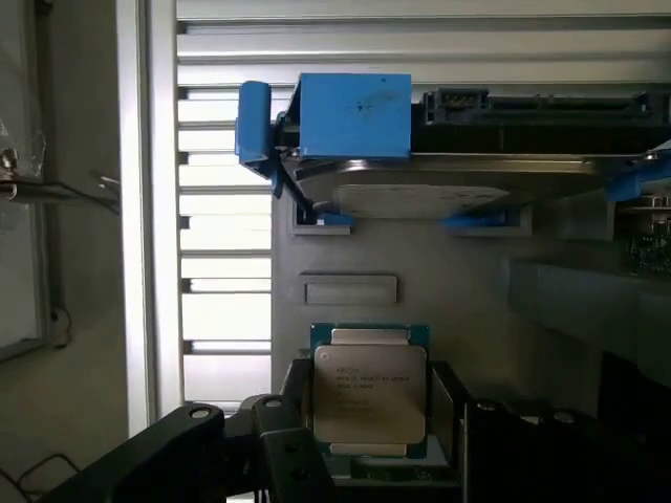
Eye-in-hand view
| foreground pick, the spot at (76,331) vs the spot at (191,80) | The spot at (191,80). |
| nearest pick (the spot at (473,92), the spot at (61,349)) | The spot at (473,92). |
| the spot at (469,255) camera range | 249 millimetres. |
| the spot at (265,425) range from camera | 91 millimetres. |
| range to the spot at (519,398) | 252 millimetres. |
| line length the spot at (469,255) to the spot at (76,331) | 1170 millimetres. |
